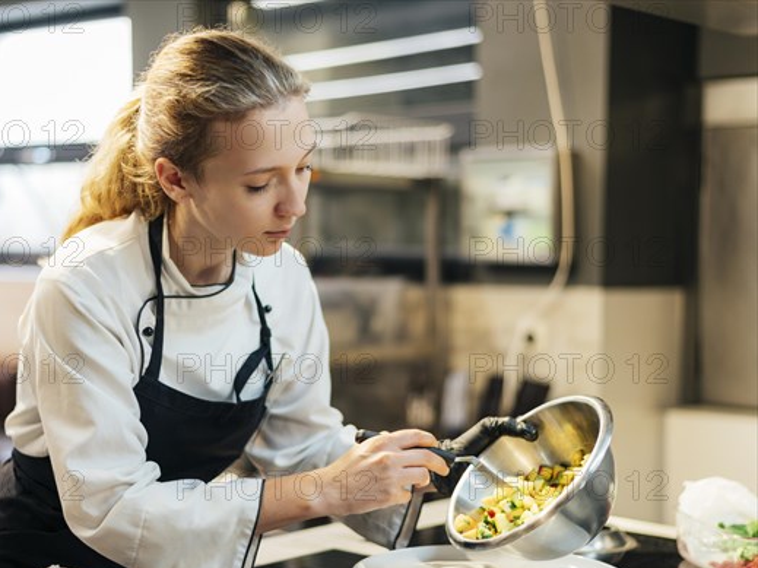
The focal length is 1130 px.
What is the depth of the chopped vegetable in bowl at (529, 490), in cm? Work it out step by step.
Edge pixels: (454, 526), (589, 455)
Real span ≈ 19.8 cm
Span in the image = √((589 - 454)² + (526 - 455)²) = 153 px
Depth = focal length × real span / span in the image = 1130 × 19.8 / 153 = 146.2 cm
